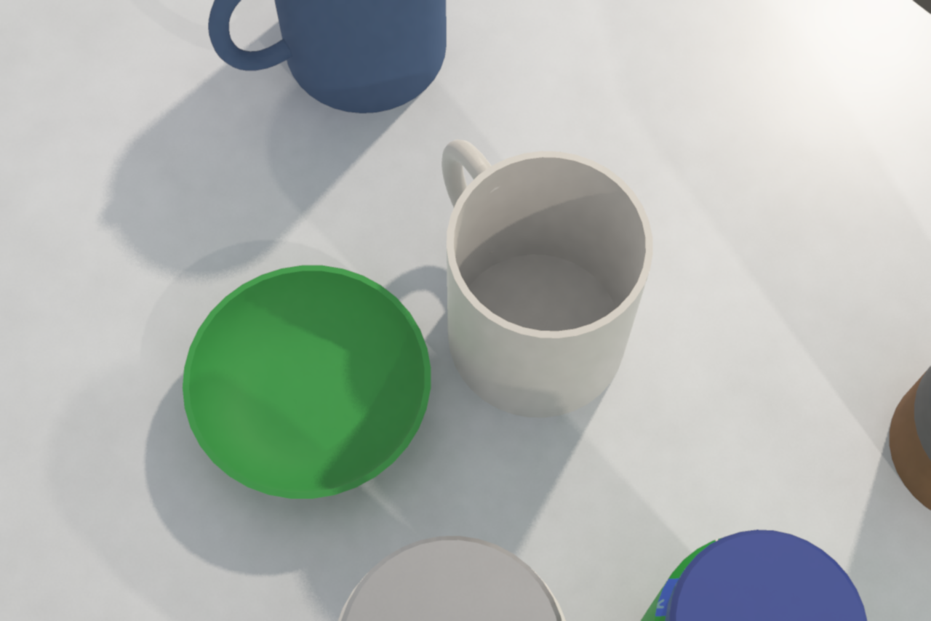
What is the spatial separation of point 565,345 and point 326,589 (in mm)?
162

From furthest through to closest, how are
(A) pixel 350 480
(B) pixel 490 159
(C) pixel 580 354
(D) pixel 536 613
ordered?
1. (B) pixel 490 159
2. (A) pixel 350 480
3. (C) pixel 580 354
4. (D) pixel 536 613

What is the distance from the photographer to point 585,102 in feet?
2.414

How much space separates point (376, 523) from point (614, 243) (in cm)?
16.8

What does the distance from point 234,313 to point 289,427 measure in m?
0.060

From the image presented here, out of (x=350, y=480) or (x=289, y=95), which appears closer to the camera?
(x=350, y=480)

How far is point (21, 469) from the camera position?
65.9cm

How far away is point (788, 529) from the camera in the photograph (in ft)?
2.133

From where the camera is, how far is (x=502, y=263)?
0.696m

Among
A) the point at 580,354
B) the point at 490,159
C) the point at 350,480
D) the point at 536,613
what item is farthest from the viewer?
the point at 490,159

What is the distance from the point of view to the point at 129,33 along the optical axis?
75.0cm

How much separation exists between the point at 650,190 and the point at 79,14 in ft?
1.040

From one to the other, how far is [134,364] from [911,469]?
36.6 centimetres

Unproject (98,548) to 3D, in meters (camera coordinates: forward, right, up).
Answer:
(0.645, -0.167, -0.108)

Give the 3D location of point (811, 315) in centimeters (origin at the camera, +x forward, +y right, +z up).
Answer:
(69.1, 16.9, -0.3)

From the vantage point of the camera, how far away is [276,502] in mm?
654

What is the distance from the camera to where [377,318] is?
0.673 metres

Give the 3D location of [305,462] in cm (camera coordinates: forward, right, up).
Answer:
(65.6, -7.4, -7.0)

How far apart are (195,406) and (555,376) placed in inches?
6.52

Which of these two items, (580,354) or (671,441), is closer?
(580,354)

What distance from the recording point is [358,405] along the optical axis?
2.190 ft

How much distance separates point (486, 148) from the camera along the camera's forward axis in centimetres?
72.5

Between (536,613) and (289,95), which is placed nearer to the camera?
(536,613)
